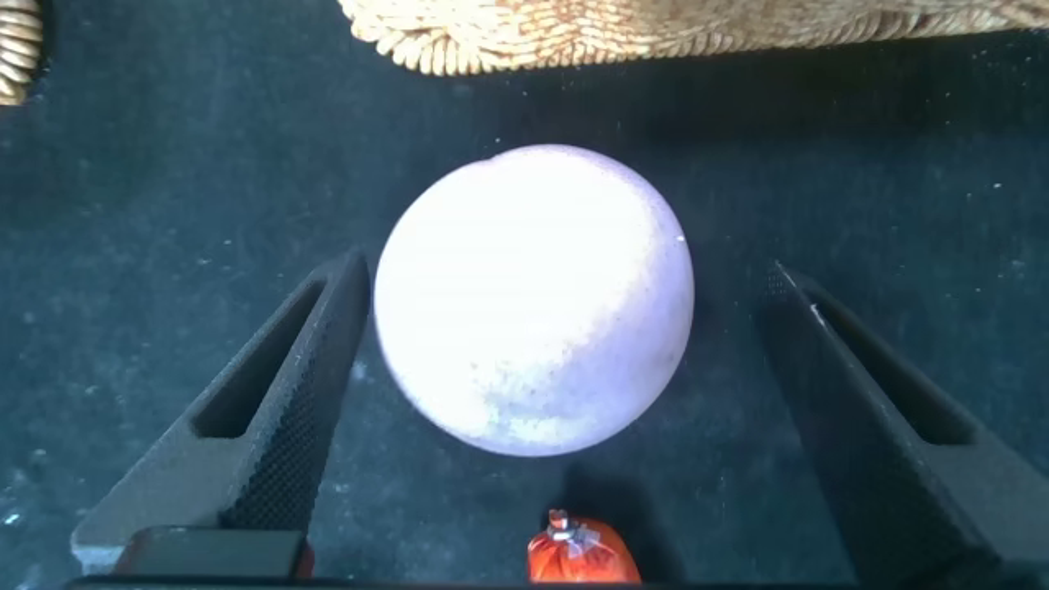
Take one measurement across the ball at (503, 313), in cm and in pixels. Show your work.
Real size: about 6.5 cm
Edges: (384, 353), (687, 252)
Apparent size = sqrt((687 - 384)^2 + (353 - 252)^2) = 319 px
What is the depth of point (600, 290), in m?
0.097
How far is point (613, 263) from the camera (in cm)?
9.8
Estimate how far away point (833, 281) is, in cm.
13.5
